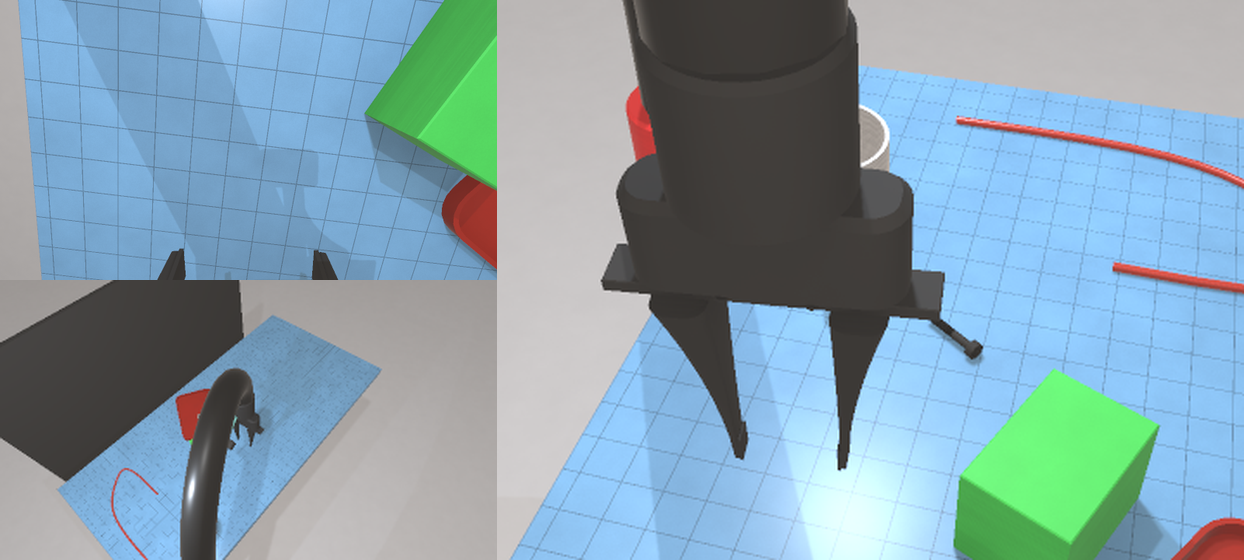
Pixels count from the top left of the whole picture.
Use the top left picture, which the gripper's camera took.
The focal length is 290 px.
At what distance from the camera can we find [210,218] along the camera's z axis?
0.718 ft

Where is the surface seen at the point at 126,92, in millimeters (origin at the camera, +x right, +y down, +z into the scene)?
(-82, -32, 195)

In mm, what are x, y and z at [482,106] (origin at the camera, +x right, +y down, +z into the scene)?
(103, -15, 127)

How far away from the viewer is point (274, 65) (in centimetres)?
18.8

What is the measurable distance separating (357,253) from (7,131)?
1.292m

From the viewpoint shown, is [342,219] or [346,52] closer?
[346,52]

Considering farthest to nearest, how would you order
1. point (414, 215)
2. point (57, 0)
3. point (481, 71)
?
point (414, 215), point (57, 0), point (481, 71)

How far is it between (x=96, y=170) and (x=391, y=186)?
0.705 ft

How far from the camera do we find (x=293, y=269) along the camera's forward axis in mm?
230

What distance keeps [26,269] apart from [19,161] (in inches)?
19.41

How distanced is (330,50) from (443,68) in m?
0.066

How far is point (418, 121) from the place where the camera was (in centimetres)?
13.7

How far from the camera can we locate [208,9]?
180 millimetres

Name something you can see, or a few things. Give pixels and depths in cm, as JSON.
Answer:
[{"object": "box", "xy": [448, 89], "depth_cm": 12.9}]

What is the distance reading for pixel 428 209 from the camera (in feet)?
0.701

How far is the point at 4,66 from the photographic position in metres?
1.002

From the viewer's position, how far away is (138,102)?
0.196 meters

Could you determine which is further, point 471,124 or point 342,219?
point 342,219
